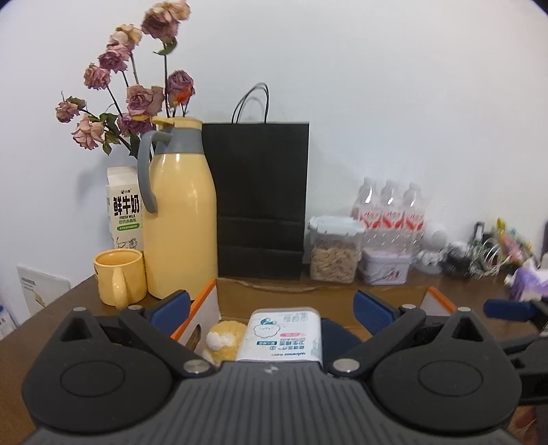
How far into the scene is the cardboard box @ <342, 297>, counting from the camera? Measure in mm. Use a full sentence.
The estimated depth of the cardboard box @ <342, 297> from the camera is 345 millimeters.
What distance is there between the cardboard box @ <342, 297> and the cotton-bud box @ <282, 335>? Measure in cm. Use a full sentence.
The estimated distance from the cotton-bud box @ <282, 335> to the cardboard box @ <342, 297> is 18.7 centimeters.
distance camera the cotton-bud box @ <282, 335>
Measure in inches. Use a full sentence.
Relative to the camera, the cotton-bud box @ <282, 335> sits at a depth of 7.2 inches.
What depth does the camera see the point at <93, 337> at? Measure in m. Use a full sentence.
The camera is separated from the point at <93, 337> by 0.064 meters.
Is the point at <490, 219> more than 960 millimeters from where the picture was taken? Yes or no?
No.
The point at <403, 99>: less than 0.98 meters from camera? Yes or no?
Yes.
